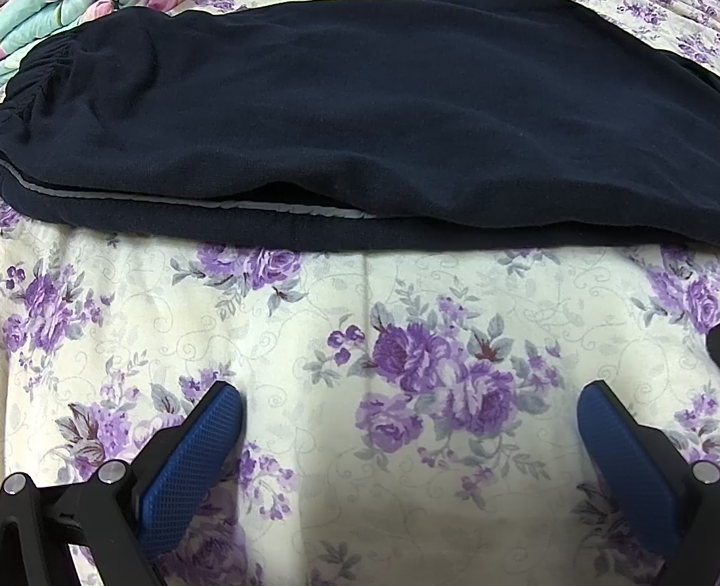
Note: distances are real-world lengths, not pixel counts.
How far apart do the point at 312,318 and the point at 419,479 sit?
0.06 m

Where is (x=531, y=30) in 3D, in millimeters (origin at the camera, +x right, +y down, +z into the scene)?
(102, -162, 194)

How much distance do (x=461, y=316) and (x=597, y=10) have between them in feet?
1.37

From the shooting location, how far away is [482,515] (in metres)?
0.08

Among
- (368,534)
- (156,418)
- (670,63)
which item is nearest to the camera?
(368,534)

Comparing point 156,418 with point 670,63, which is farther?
point 670,63

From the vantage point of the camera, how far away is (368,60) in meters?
0.18

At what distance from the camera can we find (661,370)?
0.320 ft

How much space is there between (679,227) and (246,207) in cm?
14.8

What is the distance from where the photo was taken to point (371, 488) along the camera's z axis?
0.09m

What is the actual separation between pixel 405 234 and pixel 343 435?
65mm

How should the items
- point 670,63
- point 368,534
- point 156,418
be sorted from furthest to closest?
point 670,63
point 156,418
point 368,534

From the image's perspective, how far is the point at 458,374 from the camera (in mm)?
106

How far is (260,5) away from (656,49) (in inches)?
12.76

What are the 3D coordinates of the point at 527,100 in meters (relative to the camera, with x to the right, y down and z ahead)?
(0.070, -0.083, 0.148)

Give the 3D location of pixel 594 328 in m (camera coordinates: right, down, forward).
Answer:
(0.072, 0.012, 0.109)

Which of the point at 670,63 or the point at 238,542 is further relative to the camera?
the point at 670,63

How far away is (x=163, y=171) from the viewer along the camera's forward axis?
120 millimetres

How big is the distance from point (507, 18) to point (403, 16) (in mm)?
66

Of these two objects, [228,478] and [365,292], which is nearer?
[228,478]

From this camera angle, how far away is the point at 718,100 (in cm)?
15.3

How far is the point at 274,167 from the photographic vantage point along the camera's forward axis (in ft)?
0.39

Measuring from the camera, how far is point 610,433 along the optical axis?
0.08 metres
